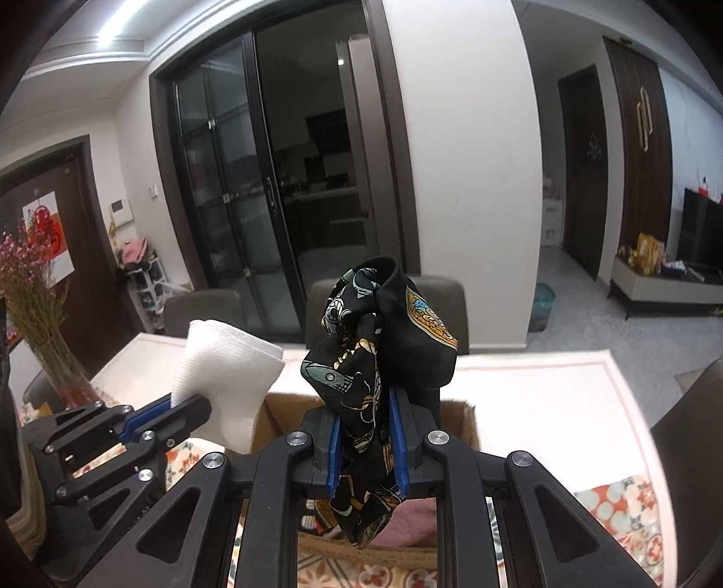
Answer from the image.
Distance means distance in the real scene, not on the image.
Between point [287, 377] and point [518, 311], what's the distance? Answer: 123.1 cm.
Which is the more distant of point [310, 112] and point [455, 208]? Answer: Point [310, 112].
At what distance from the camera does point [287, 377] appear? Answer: 53.3 cm.
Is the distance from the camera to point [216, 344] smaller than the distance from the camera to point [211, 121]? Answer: Yes.
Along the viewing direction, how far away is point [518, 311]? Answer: 129.9 cm.
